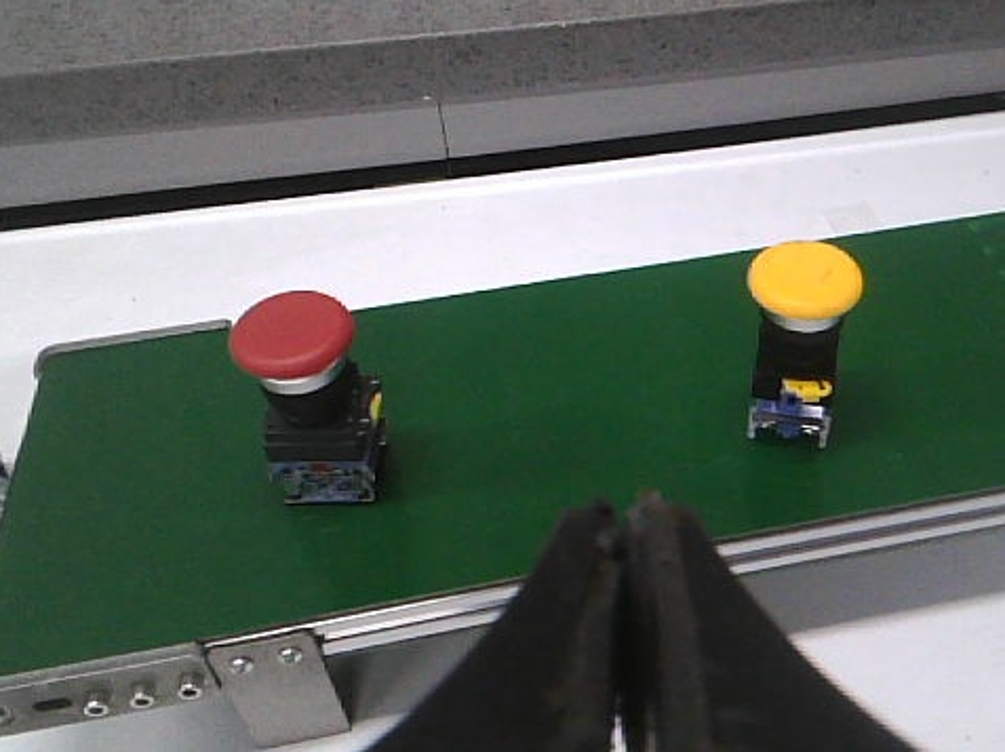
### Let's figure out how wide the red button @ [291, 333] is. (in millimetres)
37 mm

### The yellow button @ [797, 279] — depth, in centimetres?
34.4 cm

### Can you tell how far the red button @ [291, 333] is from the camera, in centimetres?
32.8 cm

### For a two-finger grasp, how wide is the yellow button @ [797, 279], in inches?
1.5 in

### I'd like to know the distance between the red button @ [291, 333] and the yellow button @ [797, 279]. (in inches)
6.5 in

